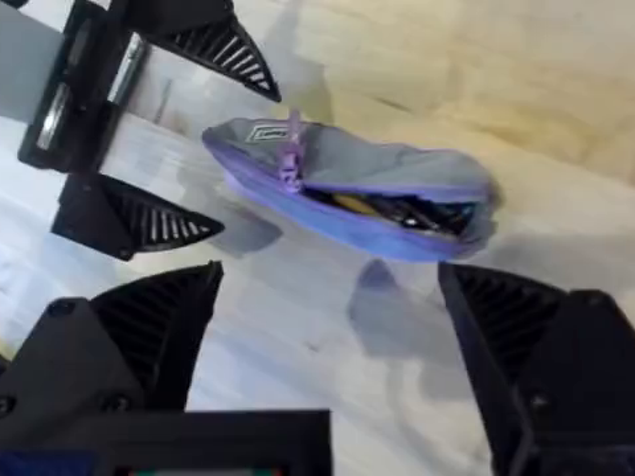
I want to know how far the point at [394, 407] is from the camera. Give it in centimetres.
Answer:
Around 38.6 cm
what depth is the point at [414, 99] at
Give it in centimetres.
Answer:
Around 38.9 cm
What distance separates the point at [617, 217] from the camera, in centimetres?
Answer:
Around 34.0 cm
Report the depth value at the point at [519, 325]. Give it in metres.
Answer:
Around 0.137 m
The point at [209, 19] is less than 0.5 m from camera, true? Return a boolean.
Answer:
True
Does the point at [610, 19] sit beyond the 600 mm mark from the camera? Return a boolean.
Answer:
False
